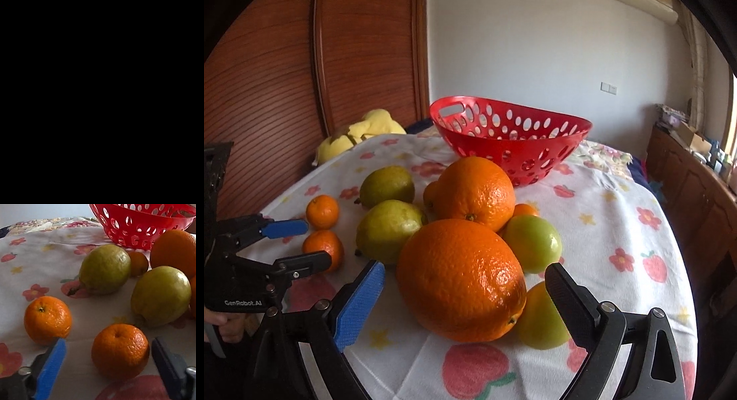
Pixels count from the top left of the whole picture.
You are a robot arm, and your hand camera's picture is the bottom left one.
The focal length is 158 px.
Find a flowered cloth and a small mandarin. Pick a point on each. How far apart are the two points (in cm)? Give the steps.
Flowered cloth: at (8, 282), depth ≈ 19.9 cm
Small mandarin: at (120, 351), depth ≈ 10.1 cm
Difference across the image ≈ 16.8 cm
Depth difference = 19.9 - 10.1 = 9.8 cm
Distance = √(difference across the image² + depth difference²) = √(16.8² + 9.8²) = 19.4 cm
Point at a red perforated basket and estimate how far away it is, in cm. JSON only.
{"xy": [185, 222], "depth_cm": 22.3}
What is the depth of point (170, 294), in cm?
13.2
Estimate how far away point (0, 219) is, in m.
1.55
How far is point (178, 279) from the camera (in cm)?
13.8
